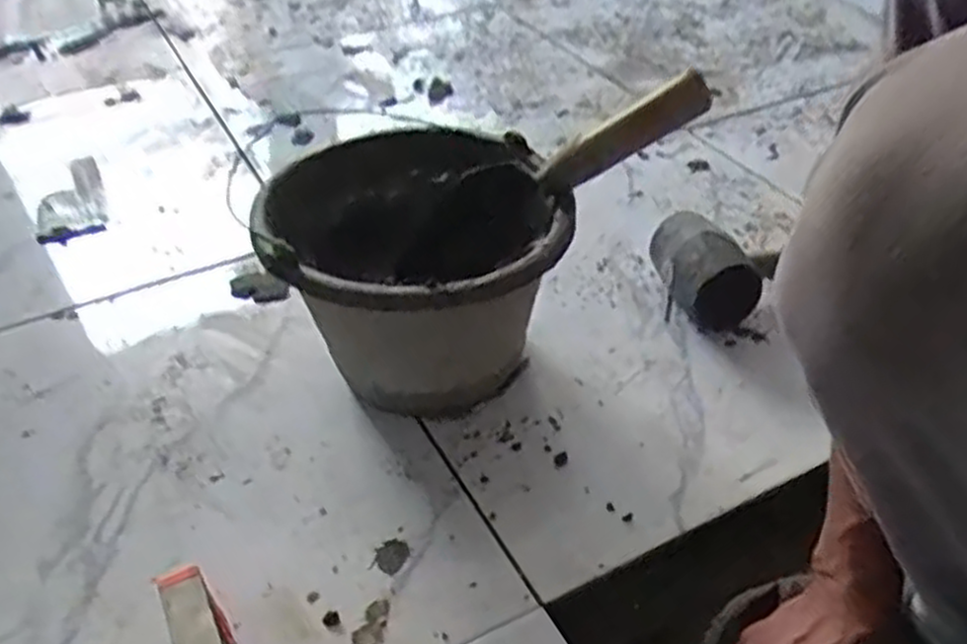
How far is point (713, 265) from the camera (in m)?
0.682
